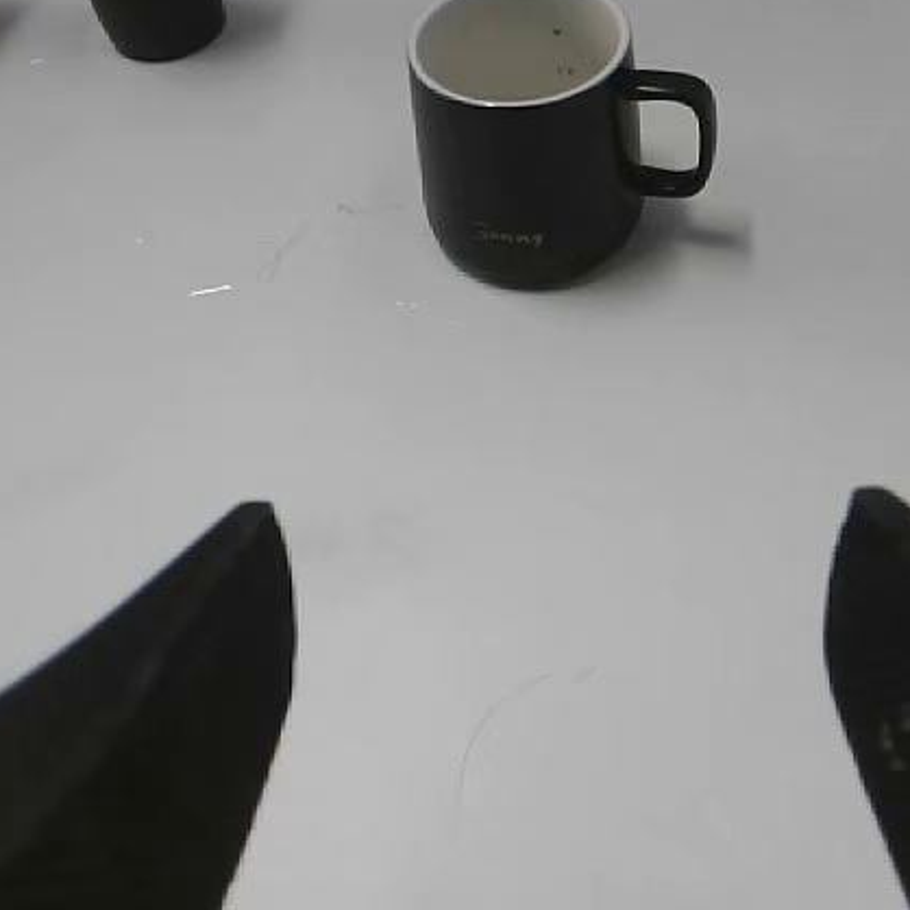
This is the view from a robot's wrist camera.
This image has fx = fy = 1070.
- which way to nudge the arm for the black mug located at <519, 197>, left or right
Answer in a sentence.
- For alignment with the black mug located at <519, 197>, the direction of travel is left.
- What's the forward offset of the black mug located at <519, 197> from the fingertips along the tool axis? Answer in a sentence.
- The approach-axis offset between the TCP and the black mug located at <519, 197> is 27.3 centimetres.
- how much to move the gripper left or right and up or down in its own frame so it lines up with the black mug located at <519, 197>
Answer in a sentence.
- To line the gripper up with the black mug located at <519, 197> in its own frame, it should move 1.1 centimetres to the left and 3.6 centimetres down.
